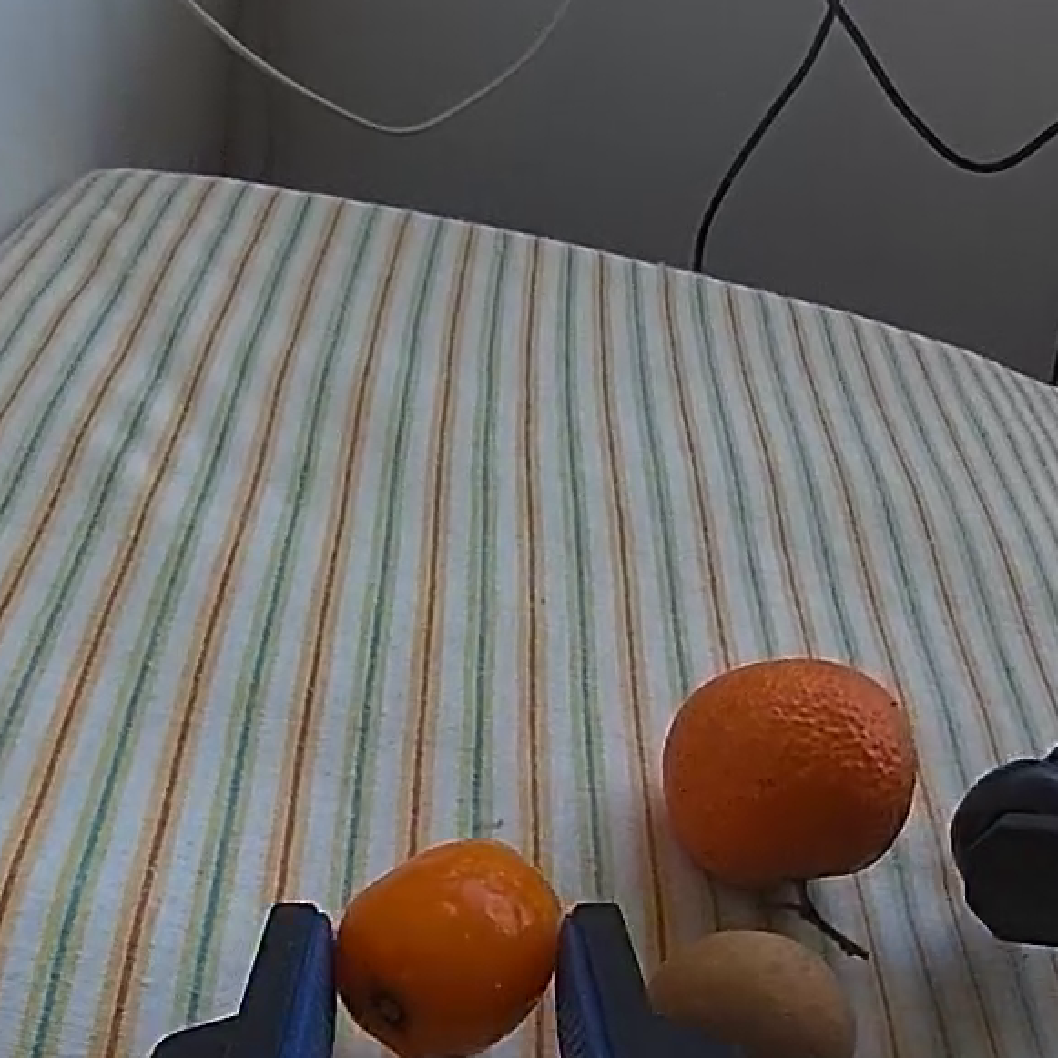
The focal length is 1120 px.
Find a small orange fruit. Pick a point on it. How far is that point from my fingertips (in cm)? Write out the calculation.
Where the fingertips would meet: pixel (443, 936), depth: about 13.1 cm
Small orange fruit: pixel (452, 938), depth: about 12.0 cm
Ahead = object depth - fingertip depth = 12.0 - 13.1 = -1.1 cm
Right of the fingertips: about 0.1 cm
Down from the fingertips: about -0.2 cm
Straight-line distance = sqrt(ahead^2 + right^2 + down^2) = sqrt((-1.1)^2 + 0.1^2 + (-0.2)^2) = 1.1 cm
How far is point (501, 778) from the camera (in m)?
0.170
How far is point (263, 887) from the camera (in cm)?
14.9
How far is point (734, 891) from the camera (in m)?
0.161
